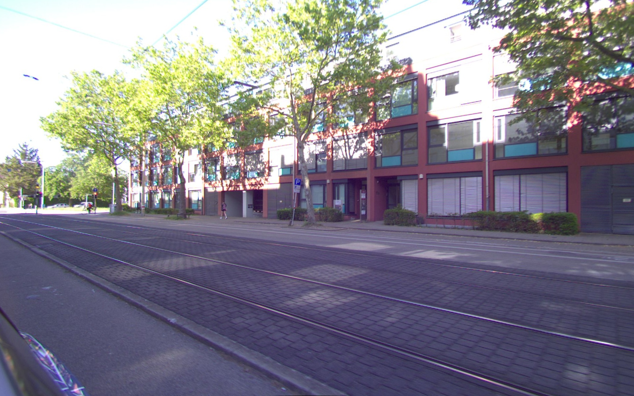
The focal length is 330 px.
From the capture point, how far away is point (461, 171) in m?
19.1

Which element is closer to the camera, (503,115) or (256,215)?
(503,115)

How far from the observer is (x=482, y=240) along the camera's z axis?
13.1m

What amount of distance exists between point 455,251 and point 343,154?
51.9 feet

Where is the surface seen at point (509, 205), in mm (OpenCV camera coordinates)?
(10470, 425, 17447)

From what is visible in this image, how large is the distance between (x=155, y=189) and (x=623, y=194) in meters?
48.1

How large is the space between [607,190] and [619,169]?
100 cm

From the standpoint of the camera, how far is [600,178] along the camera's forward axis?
49.2 ft

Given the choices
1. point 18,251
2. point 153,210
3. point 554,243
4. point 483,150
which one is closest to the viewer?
point 18,251

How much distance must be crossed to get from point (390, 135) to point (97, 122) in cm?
3357

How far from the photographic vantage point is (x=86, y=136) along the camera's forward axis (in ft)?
119

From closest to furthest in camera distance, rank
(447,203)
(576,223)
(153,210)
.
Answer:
(576,223), (447,203), (153,210)

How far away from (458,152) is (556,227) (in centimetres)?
616

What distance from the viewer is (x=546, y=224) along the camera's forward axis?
16048mm

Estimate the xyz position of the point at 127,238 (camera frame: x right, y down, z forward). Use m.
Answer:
(-6.96, 1.53, 12.41)

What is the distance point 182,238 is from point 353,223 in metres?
12.0

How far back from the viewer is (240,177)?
33.1 meters

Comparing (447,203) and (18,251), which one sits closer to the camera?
(18,251)

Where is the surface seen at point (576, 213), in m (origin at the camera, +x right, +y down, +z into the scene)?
(11.68, 0.71, 14.54)

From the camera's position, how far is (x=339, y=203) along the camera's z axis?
24289 millimetres

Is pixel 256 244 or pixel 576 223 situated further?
pixel 576 223

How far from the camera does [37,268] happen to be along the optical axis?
738 cm

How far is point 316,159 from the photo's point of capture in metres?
26.8
